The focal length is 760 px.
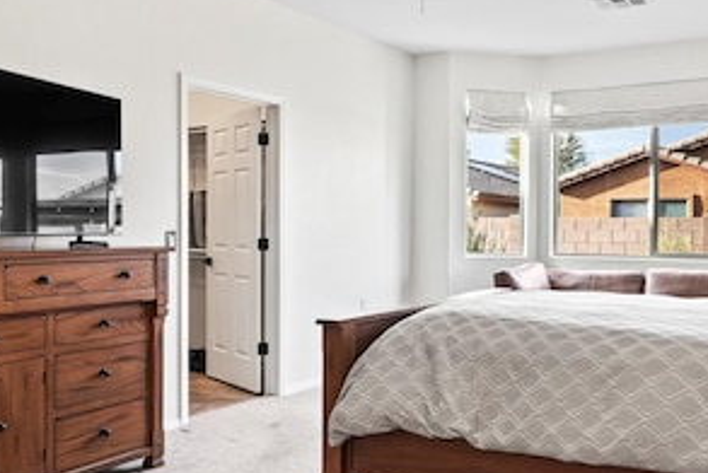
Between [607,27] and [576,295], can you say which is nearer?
[576,295]

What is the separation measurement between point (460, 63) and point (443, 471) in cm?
440

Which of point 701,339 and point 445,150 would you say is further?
point 445,150

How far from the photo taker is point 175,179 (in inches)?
174

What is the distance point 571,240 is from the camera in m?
6.53

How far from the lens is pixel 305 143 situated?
5385mm

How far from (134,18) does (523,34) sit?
2.98 m

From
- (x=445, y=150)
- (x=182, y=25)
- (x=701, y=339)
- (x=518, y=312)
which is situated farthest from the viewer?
(x=445, y=150)

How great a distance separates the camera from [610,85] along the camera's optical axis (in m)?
6.28

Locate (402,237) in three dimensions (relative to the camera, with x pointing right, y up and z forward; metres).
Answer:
(0.43, -0.01, 6.54)

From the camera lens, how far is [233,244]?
5488mm

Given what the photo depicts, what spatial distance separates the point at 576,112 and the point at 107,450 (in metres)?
4.72

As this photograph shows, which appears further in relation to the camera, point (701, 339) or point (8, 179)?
point (8, 179)

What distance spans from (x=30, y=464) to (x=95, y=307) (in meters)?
0.68

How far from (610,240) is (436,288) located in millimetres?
1546

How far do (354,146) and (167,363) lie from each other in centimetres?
235

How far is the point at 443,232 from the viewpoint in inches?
255

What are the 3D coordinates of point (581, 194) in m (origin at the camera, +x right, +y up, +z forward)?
(2.00, 0.37, 6.54)

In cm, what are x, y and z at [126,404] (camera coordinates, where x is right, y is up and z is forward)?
(-103, -77, 357)

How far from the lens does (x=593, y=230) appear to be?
645cm

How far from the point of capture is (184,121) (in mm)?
4448

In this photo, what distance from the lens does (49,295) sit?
10.5ft

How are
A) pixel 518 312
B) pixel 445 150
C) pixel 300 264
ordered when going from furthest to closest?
pixel 445 150 > pixel 300 264 > pixel 518 312
